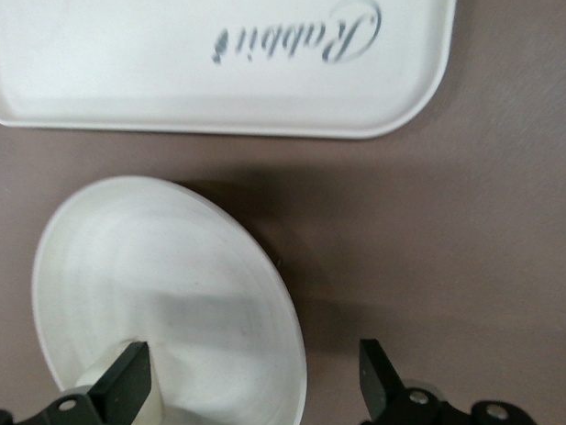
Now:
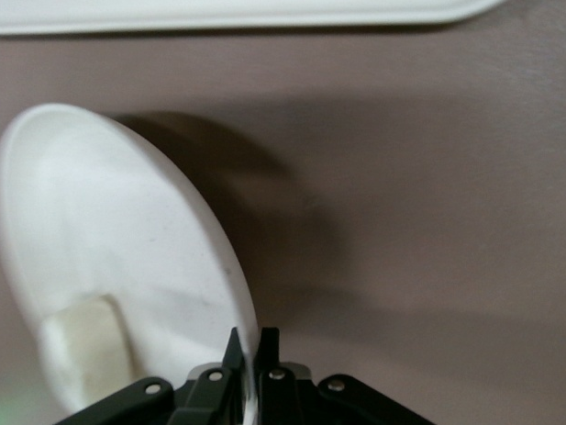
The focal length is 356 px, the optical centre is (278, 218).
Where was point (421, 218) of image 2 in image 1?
[362, 276]
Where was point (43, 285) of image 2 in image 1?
[49, 332]
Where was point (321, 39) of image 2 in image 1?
[282, 141]
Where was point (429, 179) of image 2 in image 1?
[366, 246]
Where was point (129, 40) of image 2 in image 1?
[139, 135]
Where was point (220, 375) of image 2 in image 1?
on the gripper
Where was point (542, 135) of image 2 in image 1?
[441, 215]
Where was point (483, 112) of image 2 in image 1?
[400, 197]
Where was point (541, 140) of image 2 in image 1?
[441, 219]
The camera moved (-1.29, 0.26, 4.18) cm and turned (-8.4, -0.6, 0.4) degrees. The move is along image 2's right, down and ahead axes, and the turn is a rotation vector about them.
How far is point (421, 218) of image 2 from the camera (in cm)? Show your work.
In image 1: (362, 276)
Lens distortion: small
With the camera's turn undone = (362, 276) rotated by (8.4, 0.6, -0.4) degrees = (365, 223)
Disparity in x = 365 - 421 = -56 px
Pixels from centre = 365 - 278 = 87 px
Depth = (focal length * move right - pixels from centre * move ahead) / disparity = (356 * (-1.29) - 87 * 4.18) / (-56) = (-459.24 - 363.66) / (-56) = -822.9 / (-56) = 14.7 cm
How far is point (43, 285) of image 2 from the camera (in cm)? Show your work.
In image 1: (49, 332)
Lens distortion: small
With the camera's turn undone = (49, 332) rotated by (8.4, 0.6, -0.4) degrees = (63, 278)
Disparity in x = 63 - 43 = 20 px
Pixels from centre = 63 - 278 = -215 px
Depth = (focal length * move right - pixels from centre * move ahead) / disparity = (356 * (-1.29) - (-215) * 4.18) / 20 = (-459.24 - (-898.7)) / 20 = 439.46 / 20 = 22.0 cm
